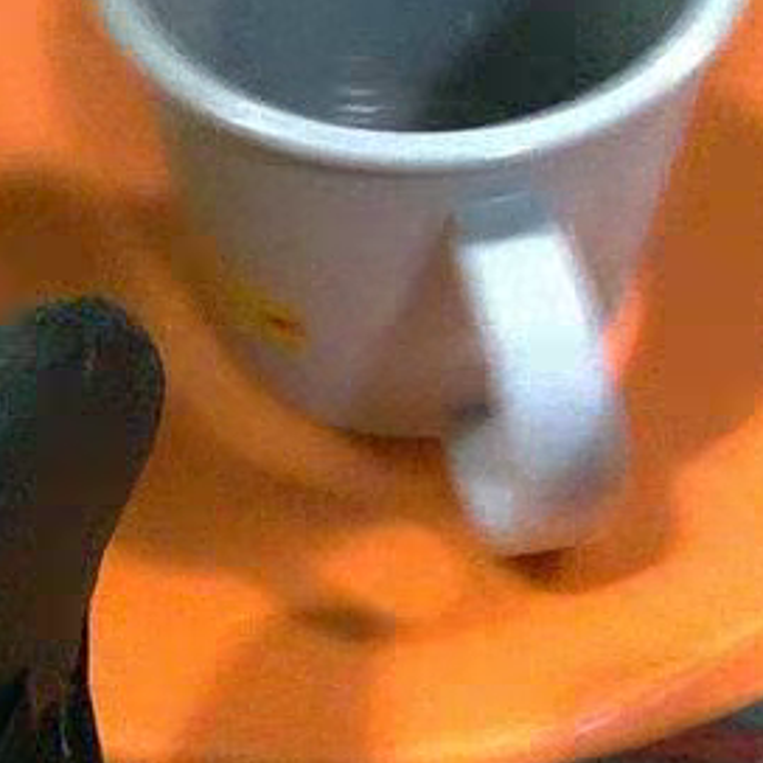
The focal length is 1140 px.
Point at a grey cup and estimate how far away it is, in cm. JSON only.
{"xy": [427, 88], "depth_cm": 20.2}
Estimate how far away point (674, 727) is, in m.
0.133
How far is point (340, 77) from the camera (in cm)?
19.8
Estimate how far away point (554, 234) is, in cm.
14.0
